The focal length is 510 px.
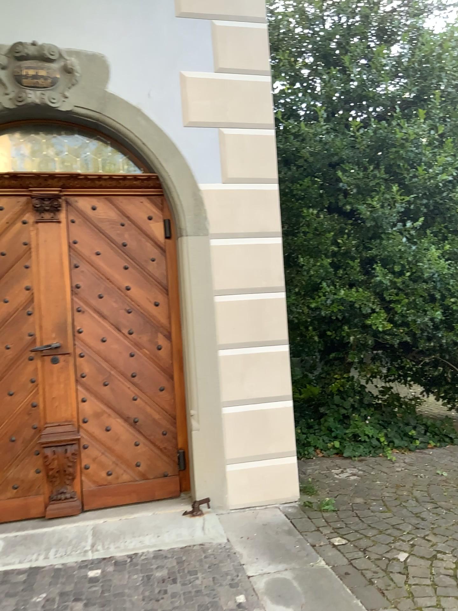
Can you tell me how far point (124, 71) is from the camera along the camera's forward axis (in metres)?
3.32

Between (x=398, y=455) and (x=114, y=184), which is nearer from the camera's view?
(x=114, y=184)

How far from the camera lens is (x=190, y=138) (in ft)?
11.2

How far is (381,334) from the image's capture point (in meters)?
4.36

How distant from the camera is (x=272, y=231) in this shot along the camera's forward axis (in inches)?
138

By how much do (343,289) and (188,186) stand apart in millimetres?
1665

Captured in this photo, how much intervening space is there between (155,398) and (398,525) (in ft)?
5.52

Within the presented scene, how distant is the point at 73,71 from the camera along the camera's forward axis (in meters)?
3.23

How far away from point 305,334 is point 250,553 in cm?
221

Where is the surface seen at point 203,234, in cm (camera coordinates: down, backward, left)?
(-43, -336, 17)

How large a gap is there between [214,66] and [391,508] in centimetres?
314

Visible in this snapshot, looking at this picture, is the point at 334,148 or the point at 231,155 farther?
the point at 334,148

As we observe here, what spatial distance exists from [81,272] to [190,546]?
1802mm

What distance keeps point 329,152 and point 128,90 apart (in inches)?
64.4

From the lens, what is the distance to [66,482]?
3.25 m

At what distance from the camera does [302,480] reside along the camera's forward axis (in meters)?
3.95

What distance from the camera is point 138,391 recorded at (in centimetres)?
340

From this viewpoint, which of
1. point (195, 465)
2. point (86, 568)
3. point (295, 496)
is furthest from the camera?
point (295, 496)

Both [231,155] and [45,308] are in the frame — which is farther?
[231,155]

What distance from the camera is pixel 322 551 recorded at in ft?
8.98

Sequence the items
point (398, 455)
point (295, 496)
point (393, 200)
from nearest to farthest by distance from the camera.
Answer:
point (295, 496)
point (393, 200)
point (398, 455)

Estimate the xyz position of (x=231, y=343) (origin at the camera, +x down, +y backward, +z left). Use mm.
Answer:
(298, -3398, -23)

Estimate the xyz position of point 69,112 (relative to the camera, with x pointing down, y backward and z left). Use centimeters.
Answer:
(-117, -322, 100)
